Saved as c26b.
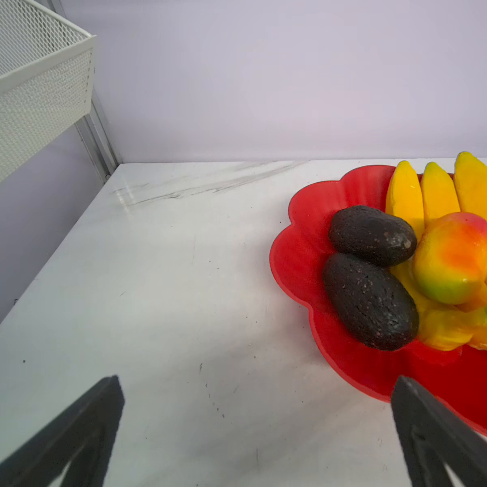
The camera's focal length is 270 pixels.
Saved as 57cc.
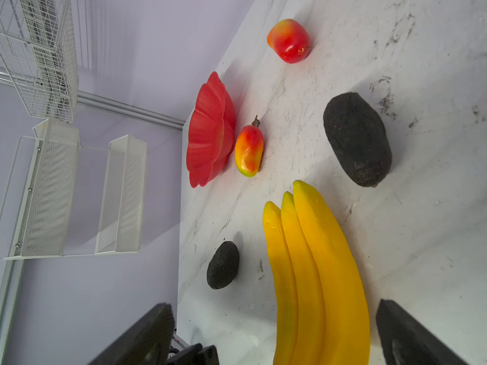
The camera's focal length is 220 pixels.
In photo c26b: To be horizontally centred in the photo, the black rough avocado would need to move left.
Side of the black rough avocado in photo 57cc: right.
